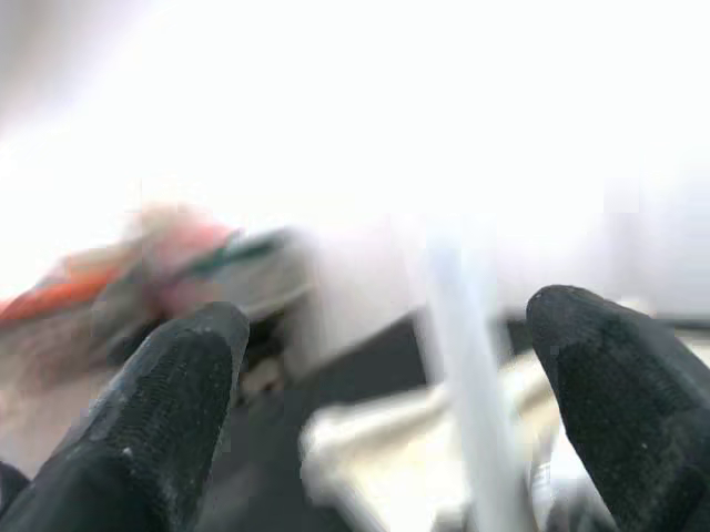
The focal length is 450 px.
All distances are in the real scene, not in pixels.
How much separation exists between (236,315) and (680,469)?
8.2cm

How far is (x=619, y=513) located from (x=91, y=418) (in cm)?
7.8

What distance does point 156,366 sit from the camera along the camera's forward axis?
0.225 ft

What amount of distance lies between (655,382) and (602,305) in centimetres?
2.0

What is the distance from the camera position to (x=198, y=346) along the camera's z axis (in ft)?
0.251

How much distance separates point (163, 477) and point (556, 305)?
0.245 ft

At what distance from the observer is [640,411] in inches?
2.56

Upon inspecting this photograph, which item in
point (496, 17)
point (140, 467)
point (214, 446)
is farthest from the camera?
point (496, 17)

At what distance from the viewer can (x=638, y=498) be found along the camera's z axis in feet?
0.215

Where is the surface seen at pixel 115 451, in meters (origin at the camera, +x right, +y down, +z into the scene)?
(-0.031, 0.024, 0.057)

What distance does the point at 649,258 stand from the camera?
2.666 ft

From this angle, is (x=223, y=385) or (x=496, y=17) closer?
(x=223, y=385)

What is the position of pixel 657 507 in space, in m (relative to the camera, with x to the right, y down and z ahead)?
(0.040, 0.033, 0.062)

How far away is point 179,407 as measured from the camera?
0.067m

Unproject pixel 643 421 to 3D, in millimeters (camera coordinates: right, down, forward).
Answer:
(40, 22, 64)

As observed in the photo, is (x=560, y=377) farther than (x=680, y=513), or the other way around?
(x=560, y=377)

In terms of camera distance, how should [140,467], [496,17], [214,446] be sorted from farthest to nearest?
[496,17] > [214,446] > [140,467]

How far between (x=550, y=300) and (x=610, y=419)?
0.028m

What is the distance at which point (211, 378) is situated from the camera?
0.255ft

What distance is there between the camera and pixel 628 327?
0.238ft

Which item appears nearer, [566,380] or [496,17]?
[566,380]

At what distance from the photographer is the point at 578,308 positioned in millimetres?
84

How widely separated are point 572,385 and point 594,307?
1.4cm
